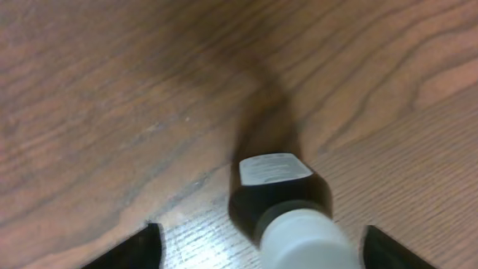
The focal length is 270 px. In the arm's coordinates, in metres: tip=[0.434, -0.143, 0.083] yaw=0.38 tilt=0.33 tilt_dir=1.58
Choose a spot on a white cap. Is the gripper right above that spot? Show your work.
White cap: at (309, 257)
Where the gripper would land: (261, 246)
Gap right in the image: about 0.011 m
Gap up in the image: about 0.005 m, after correcting for the viewing angle (in raw pixels, the point is below the landing spot)
Image right, in the arm's axes = (cos(yaw), sin(yaw)) = (cos(0.38), sin(0.38)) = (0.929, 0.371)
Image up, in the arm's axes = (-sin(yaw), cos(yaw)) = (-0.371, 0.929)
Move = gap right * image right + gap up * image up = 0.011 * (0.929, 0.371) + 0.005 * (-0.371, 0.929) = (0.008, 0.009) m
Target = tip + move = (0.434, -0.143) + (0.008, 0.009) = (0.442, -0.134) m
Distance to move = sqrt(0.008^2 + 0.009^2) = 0.012 m
Lined up (within 0.02 m)? 0.012 < 0.02, so yes
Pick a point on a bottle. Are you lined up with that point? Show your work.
Bottle: at (279, 206)
Where the gripper would land: (261, 246)
Gap right in the image: about 0.007 m
Gap up in the image: about 0.013 m
Image right, in the arm's axes = (cos(yaw), sin(yaw)) = (cos(0.38), sin(0.38)) = (0.929, 0.371)
Image up, in the arm's axes = (-sin(yaw), cos(yaw)) = (-0.371, 0.929)
Move = gap right * image right + gap up * image up = 0.007 * (0.929, 0.371) + 0.013 * (-0.371, 0.929) = (0.002, 0.015) m
Target = tip + move = (0.434, -0.143) + (0.002, 0.015) = (0.436, -0.128) m
Distance to move = sqrt(0.002^2 + 0.015^2) = 0.015 m
Lined up (within 0.02 m)? 0.015 < 0.02, so yes
